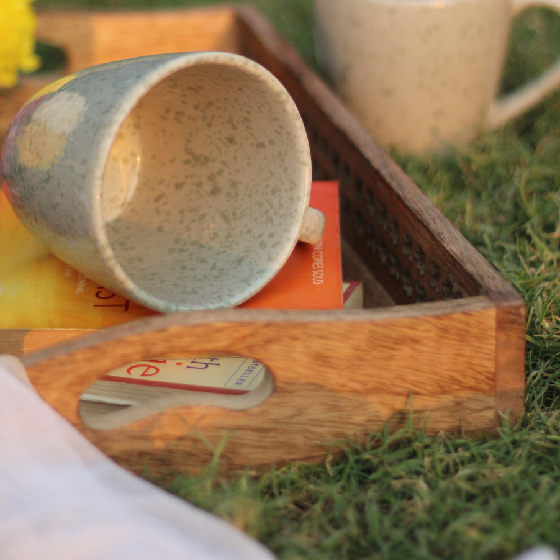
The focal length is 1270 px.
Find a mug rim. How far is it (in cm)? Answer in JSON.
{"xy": [116, 126], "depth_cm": 39.3}
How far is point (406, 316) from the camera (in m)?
0.39
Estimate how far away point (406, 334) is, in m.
0.39
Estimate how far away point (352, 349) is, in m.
0.39
